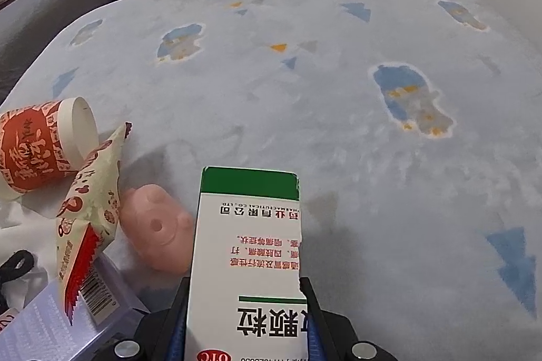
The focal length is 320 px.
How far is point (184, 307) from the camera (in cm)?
9.8
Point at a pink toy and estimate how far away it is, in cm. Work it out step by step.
Position in the image: (156, 224)
Edges: (136, 250), (181, 206)
Apparent size = √((181 − 136)² + (250 − 206)²) = 63 px
Physical size ≈ 3.2 cm
Depth = focal length × physical size / apparent size = 320 × 3.2 / 63 = 16.3 cm
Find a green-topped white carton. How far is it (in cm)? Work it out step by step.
Position in the image: (247, 306)
Edges: (190, 281), (299, 288)
Apparent size = √((299 − 190)² + (288 − 281)²) = 109 px
Physical size ≈ 3.5 cm
Depth = focal length × physical size / apparent size = 320 × 3.5 / 109 = 10.3 cm
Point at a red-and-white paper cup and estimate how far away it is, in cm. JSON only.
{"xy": [30, 146], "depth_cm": 17.8}
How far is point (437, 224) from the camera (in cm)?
15.6
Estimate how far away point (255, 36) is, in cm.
28.3
